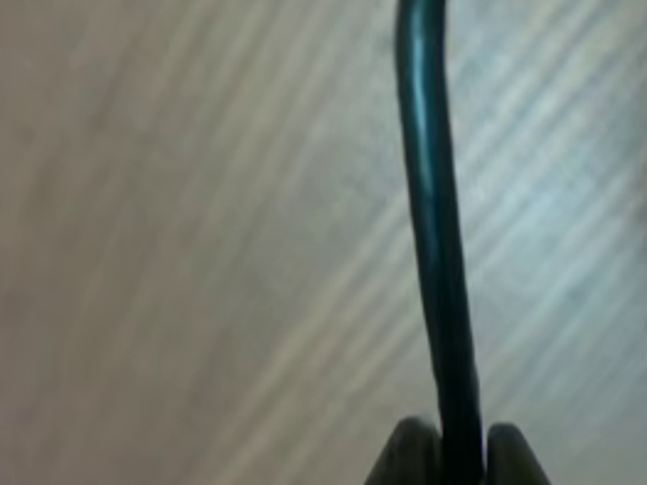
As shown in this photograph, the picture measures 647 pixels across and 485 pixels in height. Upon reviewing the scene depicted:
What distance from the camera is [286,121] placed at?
28.4 cm

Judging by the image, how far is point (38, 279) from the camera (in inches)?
13.41

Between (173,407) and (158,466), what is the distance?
0.027 meters

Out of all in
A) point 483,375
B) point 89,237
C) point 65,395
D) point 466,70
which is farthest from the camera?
point 65,395

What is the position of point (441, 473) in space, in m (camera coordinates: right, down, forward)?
(0.012, 0.023, 0.081)

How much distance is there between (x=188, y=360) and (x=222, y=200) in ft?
0.213

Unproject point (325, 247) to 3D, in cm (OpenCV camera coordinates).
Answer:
(0.2, 0.1, 28.9)

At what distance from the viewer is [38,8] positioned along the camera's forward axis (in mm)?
313

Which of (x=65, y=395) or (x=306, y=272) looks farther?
(x=65, y=395)

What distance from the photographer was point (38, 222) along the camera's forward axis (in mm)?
334

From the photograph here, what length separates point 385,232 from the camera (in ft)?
0.915

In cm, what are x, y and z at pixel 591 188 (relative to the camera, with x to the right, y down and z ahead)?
(8.6, -1.7, 24.7)

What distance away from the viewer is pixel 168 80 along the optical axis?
298 mm

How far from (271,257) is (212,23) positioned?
0.085 m

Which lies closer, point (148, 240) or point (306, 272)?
point (306, 272)

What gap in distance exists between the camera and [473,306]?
27.2 centimetres

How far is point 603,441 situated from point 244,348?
134 millimetres

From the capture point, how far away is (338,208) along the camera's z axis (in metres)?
0.284

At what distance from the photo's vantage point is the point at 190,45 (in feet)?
0.957

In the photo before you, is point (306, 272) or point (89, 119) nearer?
point (306, 272)

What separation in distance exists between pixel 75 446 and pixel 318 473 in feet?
0.344

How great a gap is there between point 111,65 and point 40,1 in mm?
37

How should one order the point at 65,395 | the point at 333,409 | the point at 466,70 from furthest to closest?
1. the point at 65,395
2. the point at 333,409
3. the point at 466,70
